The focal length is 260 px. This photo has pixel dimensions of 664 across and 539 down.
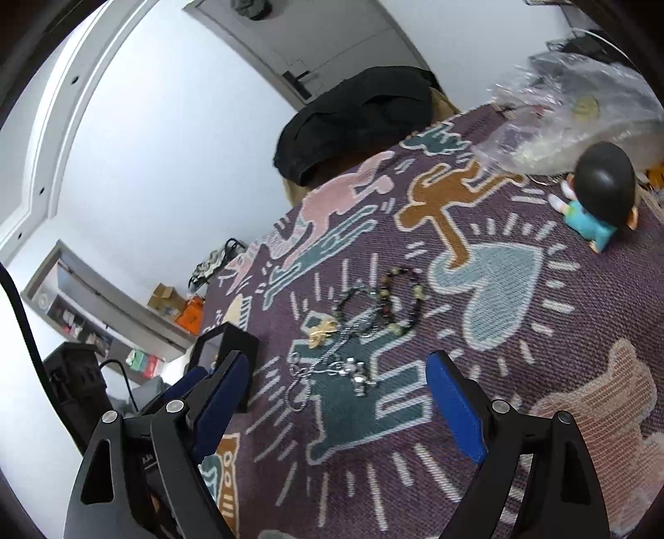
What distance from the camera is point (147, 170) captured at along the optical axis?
4.589 ft

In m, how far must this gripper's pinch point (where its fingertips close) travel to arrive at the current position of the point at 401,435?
0.098

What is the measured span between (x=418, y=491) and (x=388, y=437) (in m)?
0.053

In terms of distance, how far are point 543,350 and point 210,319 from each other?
1.934ft

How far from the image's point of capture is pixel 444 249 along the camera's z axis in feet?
0.801

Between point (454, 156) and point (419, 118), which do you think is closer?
point (454, 156)

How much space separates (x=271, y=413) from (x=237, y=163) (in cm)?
170.2

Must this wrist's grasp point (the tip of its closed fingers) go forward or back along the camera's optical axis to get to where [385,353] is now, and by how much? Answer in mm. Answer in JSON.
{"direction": "forward", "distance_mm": 93}

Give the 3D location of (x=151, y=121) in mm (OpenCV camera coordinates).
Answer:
(-1285, -1146, 1151)

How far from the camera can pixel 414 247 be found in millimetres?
272

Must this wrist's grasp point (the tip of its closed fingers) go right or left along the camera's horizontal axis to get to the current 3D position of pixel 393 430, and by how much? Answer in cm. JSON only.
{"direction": "right", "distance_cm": 4.3}

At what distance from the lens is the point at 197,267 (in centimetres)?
192.1

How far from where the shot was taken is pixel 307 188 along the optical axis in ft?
2.069

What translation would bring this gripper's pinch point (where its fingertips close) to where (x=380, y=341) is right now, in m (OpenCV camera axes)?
(0.041, 0.015, 0.103)

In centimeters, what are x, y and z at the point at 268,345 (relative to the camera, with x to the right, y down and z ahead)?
(-9.4, 8.4, 34.0)

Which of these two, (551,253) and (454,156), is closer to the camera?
(551,253)

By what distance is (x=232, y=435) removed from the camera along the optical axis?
277mm

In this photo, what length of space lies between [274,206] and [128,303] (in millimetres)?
1944

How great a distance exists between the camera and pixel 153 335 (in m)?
2.378

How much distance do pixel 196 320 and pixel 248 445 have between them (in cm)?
257.7

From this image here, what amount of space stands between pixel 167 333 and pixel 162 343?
236mm

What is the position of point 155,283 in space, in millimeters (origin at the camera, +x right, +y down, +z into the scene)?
(-1879, -17, 2191)

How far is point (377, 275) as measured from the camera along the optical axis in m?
0.285

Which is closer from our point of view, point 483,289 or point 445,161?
point 483,289

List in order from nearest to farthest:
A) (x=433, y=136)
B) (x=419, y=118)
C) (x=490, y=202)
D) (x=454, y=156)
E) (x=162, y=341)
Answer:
(x=490, y=202) < (x=454, y=156) < (x=433, y=136) < (x=419, y=118) < (x=162, y=341)

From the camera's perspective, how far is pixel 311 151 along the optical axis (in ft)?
1.884

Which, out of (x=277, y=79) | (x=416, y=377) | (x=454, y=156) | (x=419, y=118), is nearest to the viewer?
(x=416, y=377)
